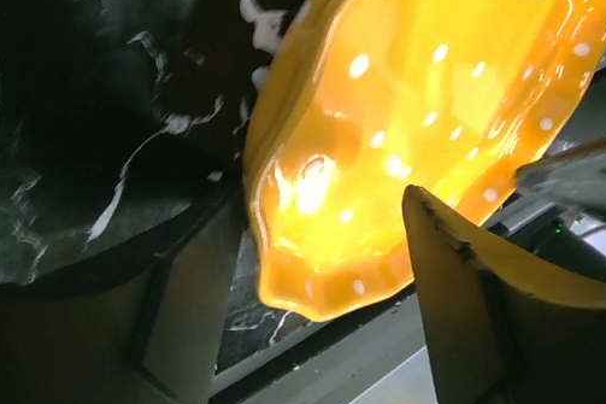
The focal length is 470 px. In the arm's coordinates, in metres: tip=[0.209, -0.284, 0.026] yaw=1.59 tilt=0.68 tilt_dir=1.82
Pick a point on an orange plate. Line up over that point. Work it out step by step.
Orange plate: pixel (437, 57)
Going straight down, the gripper lands at: (303, 178)
Gap right in the image ≈ 0.057 m
Gap up in the image ≈ 0.026 m
Image right, in the arm's axes = (cos(yaw), sin(yaw)) = (cos(1.59), sin(1.59)) = (-0.019, 1.000)
Image up, in the arm's axes = (-sin(yaw), cos(yaw)) = (-1.000, -0.019)
Move = gap right × image right + gap up × image up = 0.057 × (-0.019, 1.000) + 0.026 × (-1.000, -0.019) = (-0.027, 0.057) m
New position = tip + move = (0.209, -0.284) + (-0.027, 0.057) = (0.182, -0.227) m
Distance to move = √((-0.027)² + 0.057²) = 0.063 m
Lined up before the move (within 0.02 m)? 0.063 ≥ 0.02, so no
